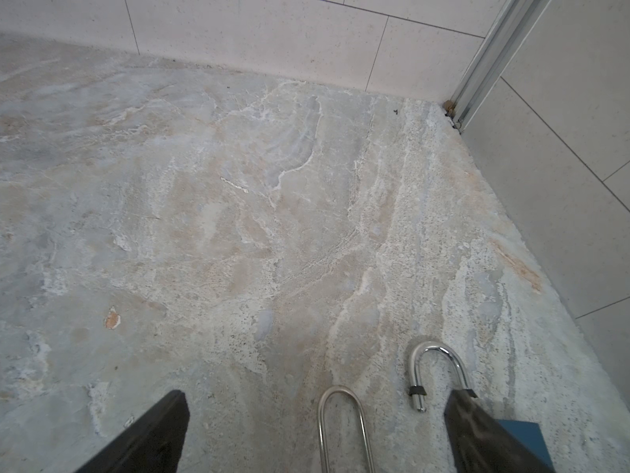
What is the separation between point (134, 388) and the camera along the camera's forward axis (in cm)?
13.2

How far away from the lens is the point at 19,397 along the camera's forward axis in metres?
0.120

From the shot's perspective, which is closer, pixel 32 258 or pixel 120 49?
pixel 32 258

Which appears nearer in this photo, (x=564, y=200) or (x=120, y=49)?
(x=564, y=200)

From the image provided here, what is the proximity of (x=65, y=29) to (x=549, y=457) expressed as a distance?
1.939 ft

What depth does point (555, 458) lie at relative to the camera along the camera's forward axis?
0.155m

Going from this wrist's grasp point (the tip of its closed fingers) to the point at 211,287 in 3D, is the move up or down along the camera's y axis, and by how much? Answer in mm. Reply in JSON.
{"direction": "up", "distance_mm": 25}

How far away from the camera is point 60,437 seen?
115mm

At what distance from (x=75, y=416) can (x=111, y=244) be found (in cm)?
9.6

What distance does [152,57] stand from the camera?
323mm

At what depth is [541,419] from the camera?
0.546 ft

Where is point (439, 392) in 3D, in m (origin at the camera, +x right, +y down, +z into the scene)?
(0.078, 0.092, 0.163)

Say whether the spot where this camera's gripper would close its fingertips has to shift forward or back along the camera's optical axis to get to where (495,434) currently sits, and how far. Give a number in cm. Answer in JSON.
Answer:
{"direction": "back", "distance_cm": 2.2}

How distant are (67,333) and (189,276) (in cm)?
6.7

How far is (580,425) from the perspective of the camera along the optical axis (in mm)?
170

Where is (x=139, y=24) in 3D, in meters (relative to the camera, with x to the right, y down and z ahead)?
(-0.212, -0.238, 0.333)

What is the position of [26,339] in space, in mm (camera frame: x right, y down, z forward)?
(-154, 51, 135)

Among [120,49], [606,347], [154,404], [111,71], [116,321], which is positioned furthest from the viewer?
[120,49]

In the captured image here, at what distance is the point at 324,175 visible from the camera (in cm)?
26.2

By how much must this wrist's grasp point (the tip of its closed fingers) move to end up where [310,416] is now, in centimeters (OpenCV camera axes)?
(0.0, 3.7, 5.0)

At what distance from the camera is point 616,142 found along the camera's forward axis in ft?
0.866

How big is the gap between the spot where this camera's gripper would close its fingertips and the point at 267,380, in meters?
0.065

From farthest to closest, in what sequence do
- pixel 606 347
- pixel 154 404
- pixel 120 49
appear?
pixel 120 49 → pixel 606 347 → pixel 154 404

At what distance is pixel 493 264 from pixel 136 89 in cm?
38.3

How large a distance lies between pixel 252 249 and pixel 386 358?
11.7 cm

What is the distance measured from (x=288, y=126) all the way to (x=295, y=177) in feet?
0.251

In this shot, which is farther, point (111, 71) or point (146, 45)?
point (146, 45)
